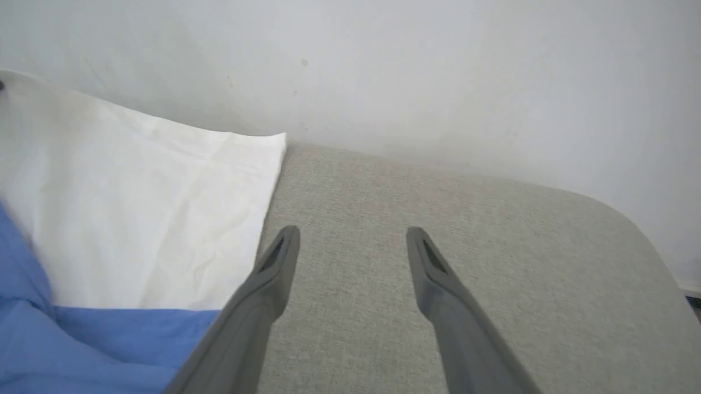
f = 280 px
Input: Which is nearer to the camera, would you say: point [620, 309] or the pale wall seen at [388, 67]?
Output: Point [620, 309]
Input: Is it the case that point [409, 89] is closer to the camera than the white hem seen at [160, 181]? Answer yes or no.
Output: No
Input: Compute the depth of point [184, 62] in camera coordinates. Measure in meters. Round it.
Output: 0.43 m
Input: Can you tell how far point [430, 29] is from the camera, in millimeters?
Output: 336 mm
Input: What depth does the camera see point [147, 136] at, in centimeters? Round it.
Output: 31 cm
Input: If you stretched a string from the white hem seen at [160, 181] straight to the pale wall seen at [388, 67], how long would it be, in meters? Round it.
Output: 0.30 m
